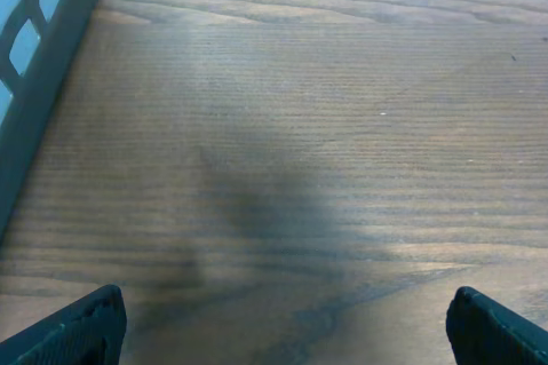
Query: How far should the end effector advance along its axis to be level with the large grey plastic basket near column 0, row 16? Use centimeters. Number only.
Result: 8.8
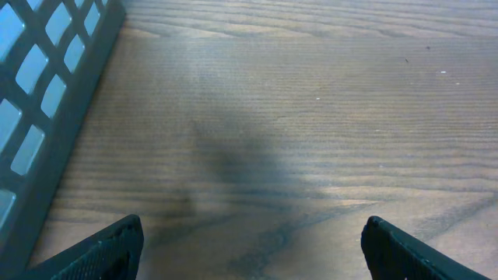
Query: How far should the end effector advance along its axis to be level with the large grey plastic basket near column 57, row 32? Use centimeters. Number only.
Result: 8.8
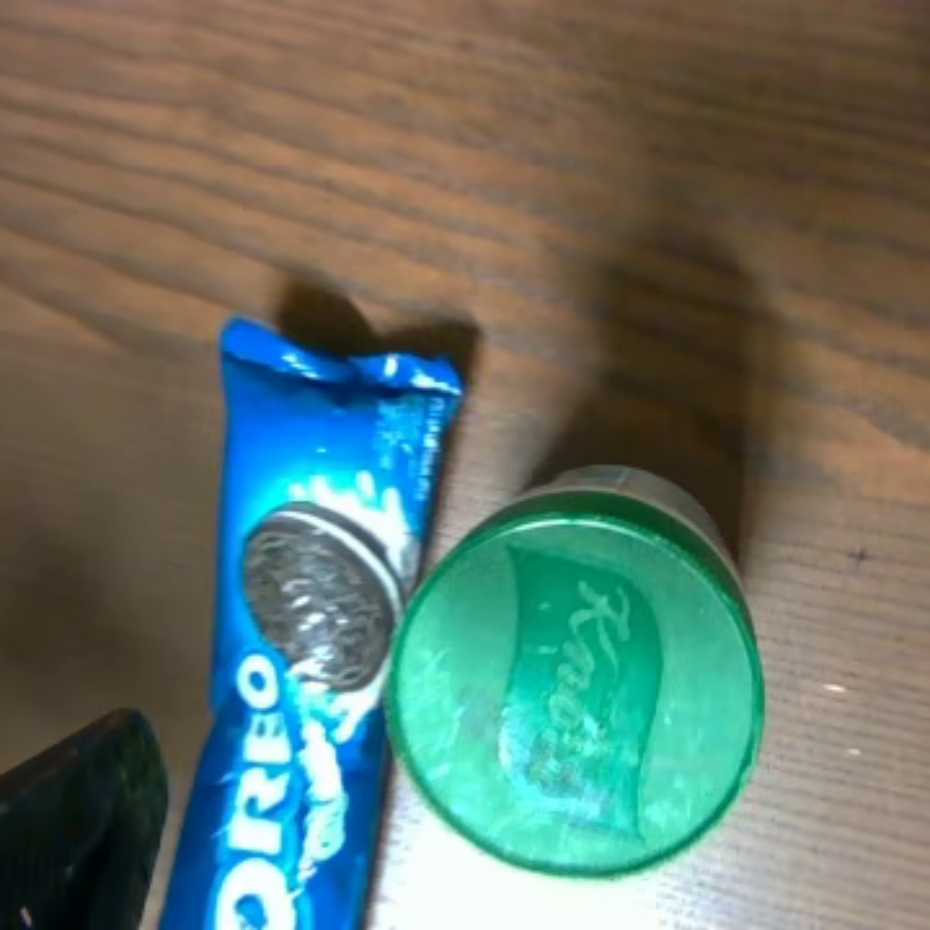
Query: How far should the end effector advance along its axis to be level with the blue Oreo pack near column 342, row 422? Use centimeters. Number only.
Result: 11.8
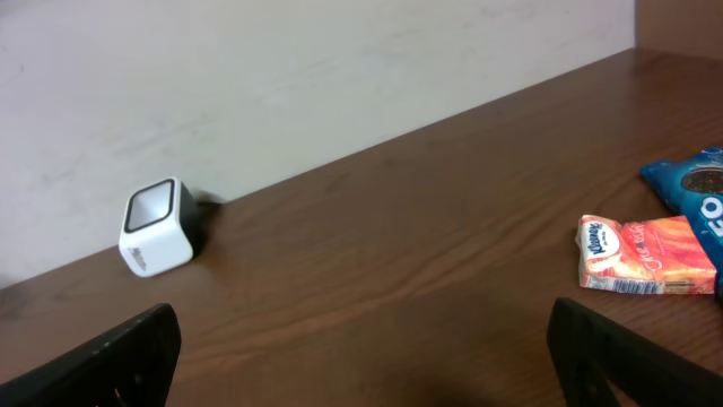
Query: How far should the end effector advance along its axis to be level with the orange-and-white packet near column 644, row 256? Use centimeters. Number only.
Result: 14.1
